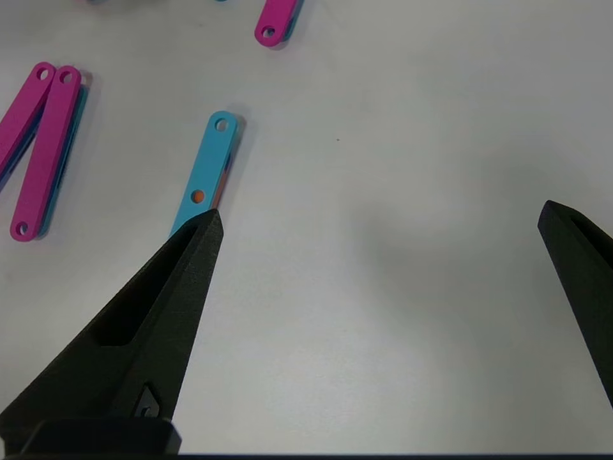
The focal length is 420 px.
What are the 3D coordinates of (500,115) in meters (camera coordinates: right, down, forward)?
(0.123, -0.073, 0.252)

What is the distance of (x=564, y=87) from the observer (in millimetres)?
245

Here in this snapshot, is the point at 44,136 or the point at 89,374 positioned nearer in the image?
the point at 89,374

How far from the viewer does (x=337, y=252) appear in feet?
0.856

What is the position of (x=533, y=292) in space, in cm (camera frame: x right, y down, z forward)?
(13.3, 3.6, 23.0)

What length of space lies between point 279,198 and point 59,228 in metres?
0.161

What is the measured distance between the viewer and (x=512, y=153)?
0.807 ft

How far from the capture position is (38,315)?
0.995 feet

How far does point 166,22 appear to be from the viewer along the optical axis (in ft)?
1.049

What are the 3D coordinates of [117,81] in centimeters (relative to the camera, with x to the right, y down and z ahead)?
(-13.7, -10.9, 32.1)

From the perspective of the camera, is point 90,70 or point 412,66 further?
point 90,70

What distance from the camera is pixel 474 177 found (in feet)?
0.817

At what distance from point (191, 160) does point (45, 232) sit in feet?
0.385

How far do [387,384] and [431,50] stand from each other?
215 millimetres

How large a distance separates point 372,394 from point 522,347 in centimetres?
9.1

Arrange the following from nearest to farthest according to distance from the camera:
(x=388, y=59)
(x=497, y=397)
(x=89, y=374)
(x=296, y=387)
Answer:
(x=89, y=374), (x=497, y=397), (x=296, y=387), (x=388, y=59)

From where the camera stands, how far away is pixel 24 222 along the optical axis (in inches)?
12.14

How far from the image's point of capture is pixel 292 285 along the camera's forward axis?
0.264 m

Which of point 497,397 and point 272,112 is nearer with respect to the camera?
point 497,397

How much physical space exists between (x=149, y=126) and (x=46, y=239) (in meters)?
0.108

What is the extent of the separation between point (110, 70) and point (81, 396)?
312 millimetres

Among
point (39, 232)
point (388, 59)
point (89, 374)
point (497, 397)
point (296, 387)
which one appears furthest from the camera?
point (39, 232)

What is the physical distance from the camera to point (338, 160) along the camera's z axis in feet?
0.890
